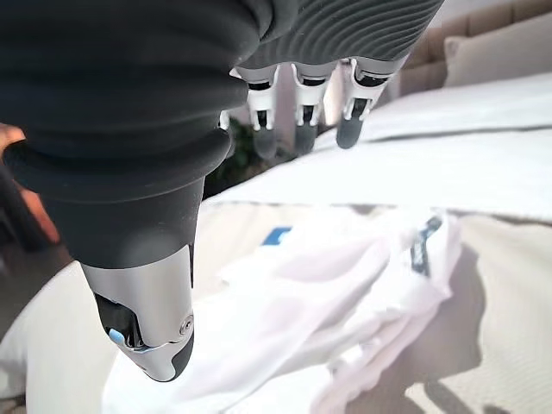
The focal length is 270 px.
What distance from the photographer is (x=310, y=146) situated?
0.176 metres

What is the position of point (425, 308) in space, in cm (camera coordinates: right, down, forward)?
(11.0, 6.0, 18.6)

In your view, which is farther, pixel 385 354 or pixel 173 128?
pixel 385 354

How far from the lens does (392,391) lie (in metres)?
0.155

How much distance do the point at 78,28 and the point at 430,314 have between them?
0.744 feet

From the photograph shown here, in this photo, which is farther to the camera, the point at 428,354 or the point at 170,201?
the point at 428,354

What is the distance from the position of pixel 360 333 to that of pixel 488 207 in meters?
0.240

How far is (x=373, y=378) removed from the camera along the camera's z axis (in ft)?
0.526

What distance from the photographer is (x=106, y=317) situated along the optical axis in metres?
0.076

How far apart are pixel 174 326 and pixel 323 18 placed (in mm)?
104

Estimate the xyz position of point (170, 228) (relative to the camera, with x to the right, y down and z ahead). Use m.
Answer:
(-0.023, 0.002, 0.066)

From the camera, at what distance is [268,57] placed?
0.100 m

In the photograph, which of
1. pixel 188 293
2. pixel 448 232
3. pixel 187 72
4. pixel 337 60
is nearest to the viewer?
pixel 187 72

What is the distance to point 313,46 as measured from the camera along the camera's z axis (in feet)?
0.312

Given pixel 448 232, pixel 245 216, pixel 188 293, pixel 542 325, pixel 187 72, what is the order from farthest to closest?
pixel 245 216
pixel 448 232
pixel 542 325
pixel 188 293
pixel 187 72

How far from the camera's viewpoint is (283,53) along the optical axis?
0.099 metres

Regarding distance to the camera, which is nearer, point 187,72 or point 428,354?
point 187,72

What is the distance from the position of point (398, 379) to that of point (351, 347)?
33 millimetres

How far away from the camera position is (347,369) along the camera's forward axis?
0.151 meters

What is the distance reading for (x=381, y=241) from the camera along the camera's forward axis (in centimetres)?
24.2

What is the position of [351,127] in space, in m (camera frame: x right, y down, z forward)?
(0.054, -0.058, 0.169)

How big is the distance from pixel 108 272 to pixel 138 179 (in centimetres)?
2.8
